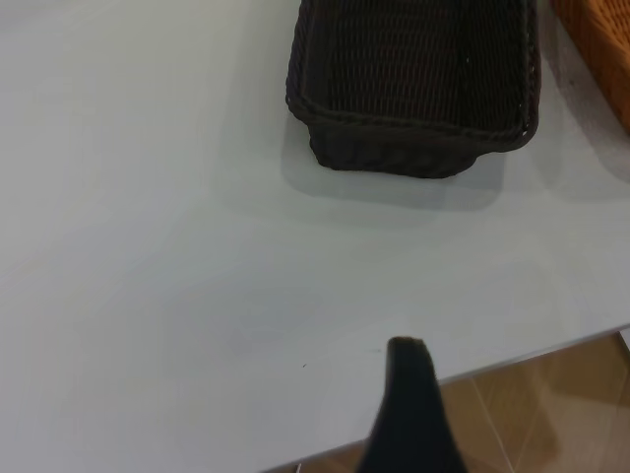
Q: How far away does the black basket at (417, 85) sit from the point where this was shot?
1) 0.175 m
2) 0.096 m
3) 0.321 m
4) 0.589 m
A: 4
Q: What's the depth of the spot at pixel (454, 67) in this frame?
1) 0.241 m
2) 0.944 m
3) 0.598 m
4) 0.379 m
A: 3
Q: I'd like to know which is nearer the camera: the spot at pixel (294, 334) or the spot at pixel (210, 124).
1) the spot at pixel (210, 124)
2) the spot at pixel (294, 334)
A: 2
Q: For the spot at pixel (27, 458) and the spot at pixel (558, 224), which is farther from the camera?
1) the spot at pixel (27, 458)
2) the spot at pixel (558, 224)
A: 2
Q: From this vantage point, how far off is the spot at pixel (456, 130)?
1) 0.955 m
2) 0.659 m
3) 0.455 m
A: 3
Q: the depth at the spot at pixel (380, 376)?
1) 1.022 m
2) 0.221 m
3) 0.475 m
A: 3
